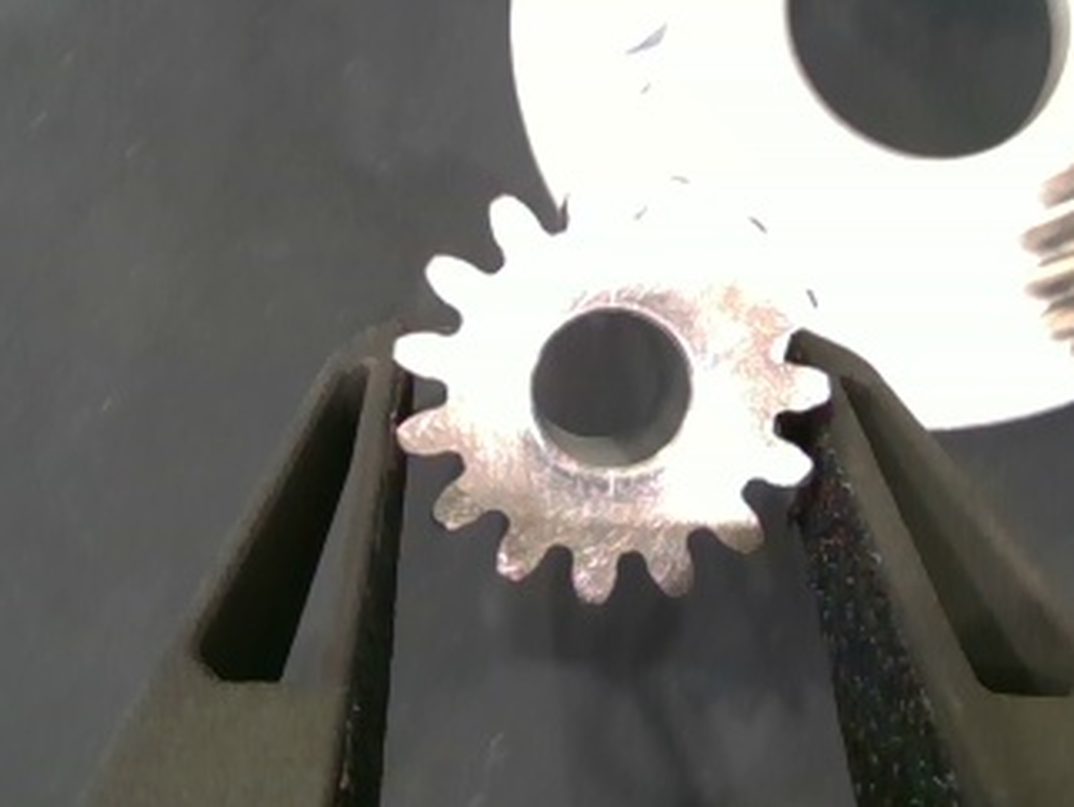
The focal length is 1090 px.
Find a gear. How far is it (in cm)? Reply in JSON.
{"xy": [672, 268], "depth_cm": 10.3}
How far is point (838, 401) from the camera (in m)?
0.10
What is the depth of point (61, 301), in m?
0.19
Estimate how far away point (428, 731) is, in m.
0.19
